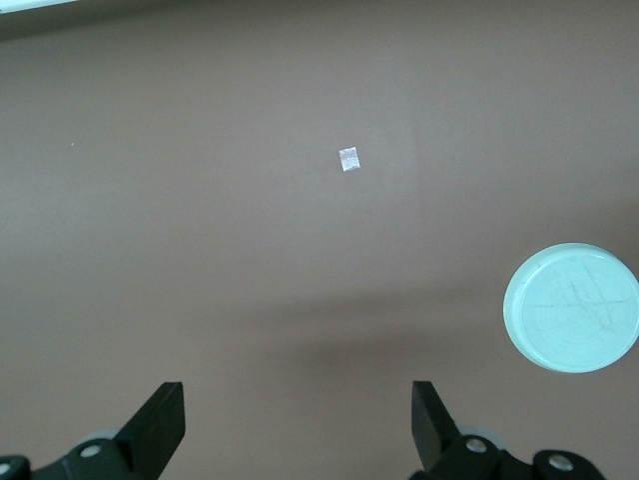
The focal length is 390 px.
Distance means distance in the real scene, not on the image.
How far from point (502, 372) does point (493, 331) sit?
6.1 cm

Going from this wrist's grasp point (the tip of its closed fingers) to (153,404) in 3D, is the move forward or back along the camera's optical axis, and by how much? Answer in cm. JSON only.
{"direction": "back", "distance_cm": 3.3}

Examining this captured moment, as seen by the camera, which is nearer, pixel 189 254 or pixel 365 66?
pixel 365 66

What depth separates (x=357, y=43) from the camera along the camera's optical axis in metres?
0.53

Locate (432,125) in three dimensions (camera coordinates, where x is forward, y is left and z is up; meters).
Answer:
(0.525, -0.150, 0.162)

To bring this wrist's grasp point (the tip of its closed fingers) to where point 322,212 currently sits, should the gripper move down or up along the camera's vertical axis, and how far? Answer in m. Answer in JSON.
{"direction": "up", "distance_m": 0.107}

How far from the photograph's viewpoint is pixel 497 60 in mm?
510

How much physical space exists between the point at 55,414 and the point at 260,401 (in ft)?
1.12

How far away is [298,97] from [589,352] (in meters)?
0.53

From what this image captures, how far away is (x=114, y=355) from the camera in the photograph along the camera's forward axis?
1.970 ft

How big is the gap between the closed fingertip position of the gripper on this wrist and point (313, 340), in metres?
0.41

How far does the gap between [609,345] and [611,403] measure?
0.09 meters

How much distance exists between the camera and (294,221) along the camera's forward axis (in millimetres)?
555

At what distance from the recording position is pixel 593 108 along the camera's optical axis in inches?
19.85

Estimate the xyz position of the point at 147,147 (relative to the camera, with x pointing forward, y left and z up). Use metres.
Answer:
(0.566, 0.258, 0.142)

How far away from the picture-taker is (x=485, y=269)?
1.763 ft

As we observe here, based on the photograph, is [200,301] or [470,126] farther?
[200,301]

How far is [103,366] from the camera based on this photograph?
604mm

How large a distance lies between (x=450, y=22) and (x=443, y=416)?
1.771 ft

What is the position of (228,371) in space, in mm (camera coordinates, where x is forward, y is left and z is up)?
(585, 143, -192)

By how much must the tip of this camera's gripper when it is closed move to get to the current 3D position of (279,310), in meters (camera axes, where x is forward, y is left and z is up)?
(0.404, 0.054, -0.035)

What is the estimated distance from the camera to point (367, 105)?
0.53m

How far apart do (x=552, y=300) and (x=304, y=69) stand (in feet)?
1.52

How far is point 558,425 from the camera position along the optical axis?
54.7 centimetres

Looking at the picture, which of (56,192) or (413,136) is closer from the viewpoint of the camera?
(413,136)
